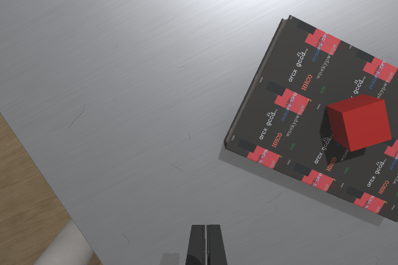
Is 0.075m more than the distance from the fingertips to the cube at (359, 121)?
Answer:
No
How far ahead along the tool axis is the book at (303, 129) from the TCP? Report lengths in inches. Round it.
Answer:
5in
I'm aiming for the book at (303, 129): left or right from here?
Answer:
Right
